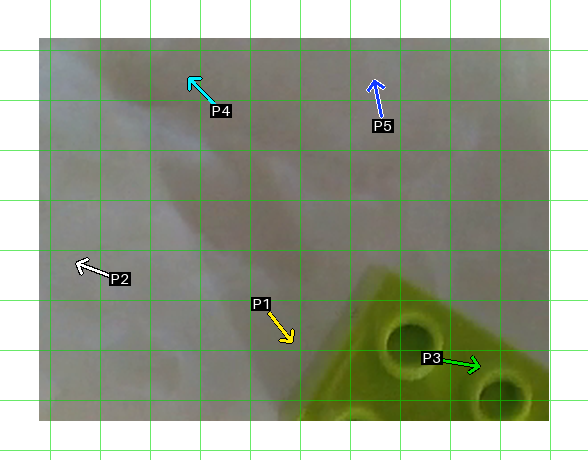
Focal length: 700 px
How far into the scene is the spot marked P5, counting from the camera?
I'd say 12.3 cm.
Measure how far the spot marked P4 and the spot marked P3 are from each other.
Estimated: 6.7 cm.
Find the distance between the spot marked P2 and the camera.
Somewhere near 12.2 cm.
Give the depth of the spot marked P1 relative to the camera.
About 12.2 cm.
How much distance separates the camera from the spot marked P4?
Roughly 12.2 cm from the viewpoint.
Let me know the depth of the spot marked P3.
The camera is 10.3 cm from the spot marked P3.
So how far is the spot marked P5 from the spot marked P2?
Just about 5.9 cm.
